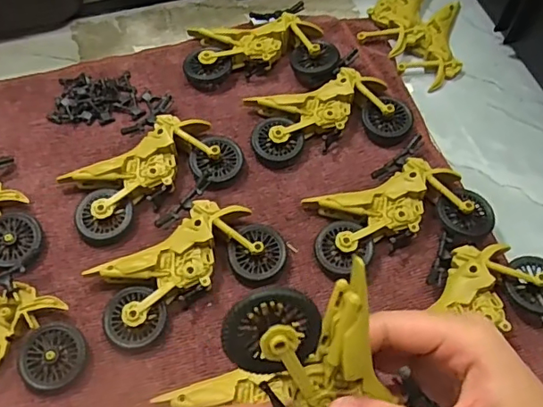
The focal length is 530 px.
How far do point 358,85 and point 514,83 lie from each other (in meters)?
0.139

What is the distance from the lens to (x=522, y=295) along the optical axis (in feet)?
1.057

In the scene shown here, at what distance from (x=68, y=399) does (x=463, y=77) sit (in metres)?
0.366

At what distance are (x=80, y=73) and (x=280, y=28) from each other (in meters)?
0.158

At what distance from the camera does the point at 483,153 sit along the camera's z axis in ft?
1.285

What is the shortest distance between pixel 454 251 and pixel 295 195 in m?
0.110

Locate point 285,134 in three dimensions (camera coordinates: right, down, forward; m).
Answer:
(0.010, -0.048, 0.367)

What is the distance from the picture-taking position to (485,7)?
1.487 feet

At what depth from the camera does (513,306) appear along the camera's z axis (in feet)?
1.065

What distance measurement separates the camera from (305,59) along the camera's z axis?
1.325ft

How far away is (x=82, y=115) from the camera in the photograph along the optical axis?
1.257 ft

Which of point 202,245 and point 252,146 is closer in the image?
point 202,245

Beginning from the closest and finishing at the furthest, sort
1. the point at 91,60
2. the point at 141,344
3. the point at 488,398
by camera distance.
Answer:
the point at 488,398, the point at 141,344, the point at 91,60

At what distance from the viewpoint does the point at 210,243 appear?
32.5 centimetres

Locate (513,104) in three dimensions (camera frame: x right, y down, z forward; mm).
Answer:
(191, -78, 416)

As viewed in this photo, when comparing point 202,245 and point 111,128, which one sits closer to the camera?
point 202,245

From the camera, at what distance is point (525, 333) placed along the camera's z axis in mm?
320

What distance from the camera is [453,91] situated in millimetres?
417

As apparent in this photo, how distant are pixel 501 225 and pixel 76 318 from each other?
0.938 ft

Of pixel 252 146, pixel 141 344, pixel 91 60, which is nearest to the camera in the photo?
pixel 141 344

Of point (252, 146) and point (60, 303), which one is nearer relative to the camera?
point (60, 303)

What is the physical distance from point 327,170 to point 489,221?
113 mm

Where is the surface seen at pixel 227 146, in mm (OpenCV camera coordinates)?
(-31, -40, 369)
